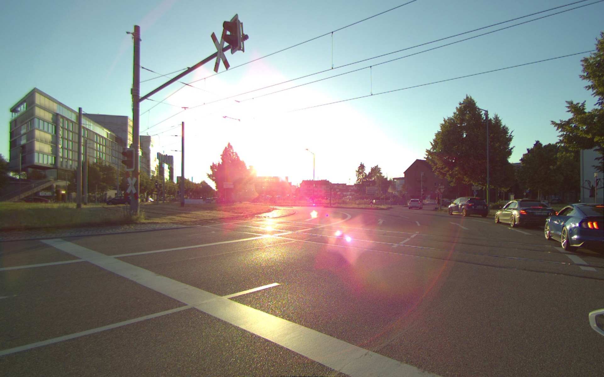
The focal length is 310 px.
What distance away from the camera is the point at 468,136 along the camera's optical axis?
3200 centimetres

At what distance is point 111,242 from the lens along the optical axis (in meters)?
8.51

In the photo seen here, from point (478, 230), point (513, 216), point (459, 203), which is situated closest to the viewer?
point (478, 230)

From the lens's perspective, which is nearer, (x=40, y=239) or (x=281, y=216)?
(x=40, y=239)

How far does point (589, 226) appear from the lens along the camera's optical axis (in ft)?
26.1

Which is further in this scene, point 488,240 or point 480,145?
point 480,145

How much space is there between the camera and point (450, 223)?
15815mm

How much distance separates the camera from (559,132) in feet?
61.0

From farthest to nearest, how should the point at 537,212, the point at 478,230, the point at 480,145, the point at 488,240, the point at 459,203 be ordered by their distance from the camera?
the point at 480,145 → the point at 459,203 → the point at 537,212 → the point at 478,230 → the point at 488,240

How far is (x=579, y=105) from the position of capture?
18109 millimetres

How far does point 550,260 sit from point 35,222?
15.8m

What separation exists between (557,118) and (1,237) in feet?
89.1

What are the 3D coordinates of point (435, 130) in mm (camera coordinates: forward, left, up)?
(35286, -14990, 6646)

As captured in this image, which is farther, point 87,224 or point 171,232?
point 87,224

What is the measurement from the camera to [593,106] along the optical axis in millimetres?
15125

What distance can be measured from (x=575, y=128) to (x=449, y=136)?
18499 mm

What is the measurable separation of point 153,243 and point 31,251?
2539mm

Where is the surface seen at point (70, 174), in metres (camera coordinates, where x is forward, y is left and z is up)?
(77.47, 58.52, 3.83)

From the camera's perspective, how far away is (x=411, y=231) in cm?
1203

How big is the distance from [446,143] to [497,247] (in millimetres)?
26626

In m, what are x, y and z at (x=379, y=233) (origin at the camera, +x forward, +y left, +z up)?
(11.13, -2.71, -1.49)

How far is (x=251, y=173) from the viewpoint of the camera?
7962 centimetres

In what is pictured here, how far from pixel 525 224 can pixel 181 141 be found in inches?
1191
